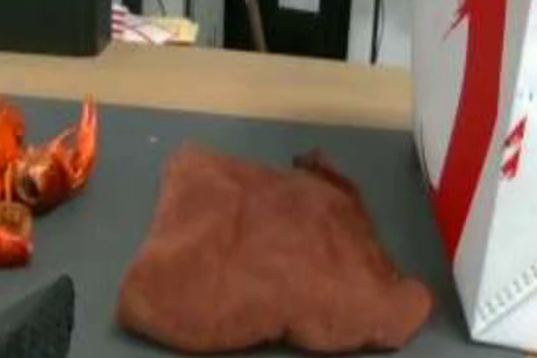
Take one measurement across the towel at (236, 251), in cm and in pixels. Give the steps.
Physical span ≈ 14.9 cm
Opposite edges: (140, 244), (397, 264)
Span in pixels = √((397 - 140)² + (264 - 244)²) = 258 px
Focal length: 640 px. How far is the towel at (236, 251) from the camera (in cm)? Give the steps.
Distance = focal length · physical span / span in pixels = 640 · 14.9 / 258 = 37.0 cm
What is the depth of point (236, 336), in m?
0.305
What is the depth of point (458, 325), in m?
0.342
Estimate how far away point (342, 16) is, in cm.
283.1
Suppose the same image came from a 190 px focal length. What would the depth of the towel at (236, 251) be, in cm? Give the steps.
Distance = focal length · physical span / span in pixels = 190 · 14.9 / 258 = 11.0 cm
